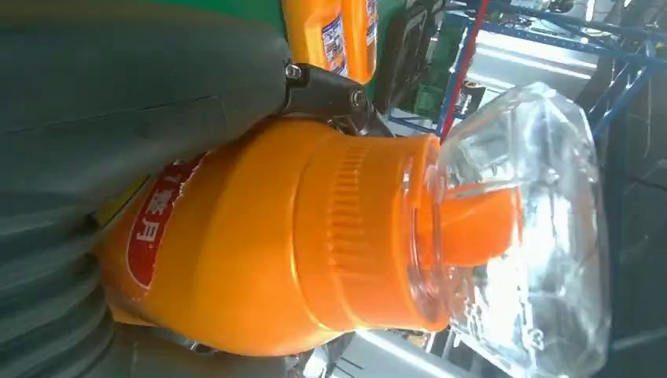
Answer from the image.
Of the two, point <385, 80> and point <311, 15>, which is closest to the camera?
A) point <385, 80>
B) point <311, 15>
B

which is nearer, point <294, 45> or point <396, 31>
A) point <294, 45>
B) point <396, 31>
A

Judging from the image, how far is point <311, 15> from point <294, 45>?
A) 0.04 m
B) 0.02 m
A

